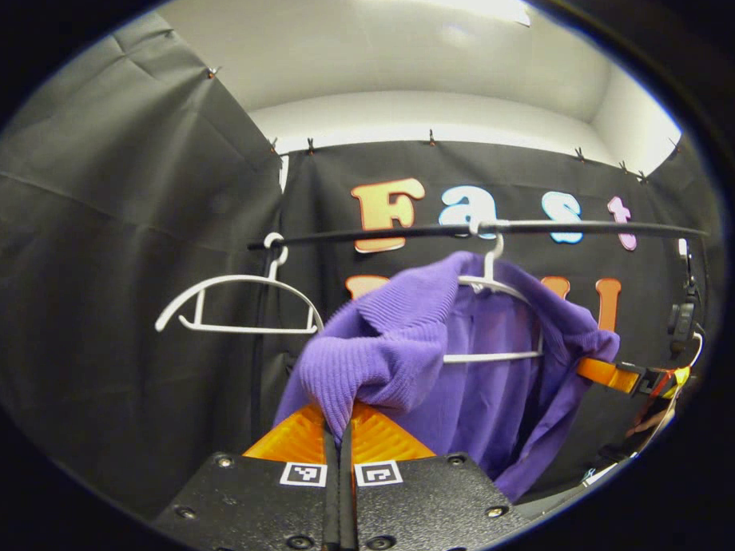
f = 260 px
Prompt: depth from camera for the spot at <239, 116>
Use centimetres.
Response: approx. 63.9 cm

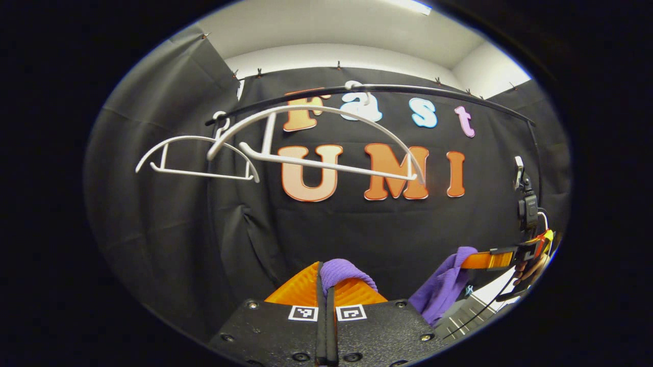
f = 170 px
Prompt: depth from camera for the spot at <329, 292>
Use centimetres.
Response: approx. 8.2 cm

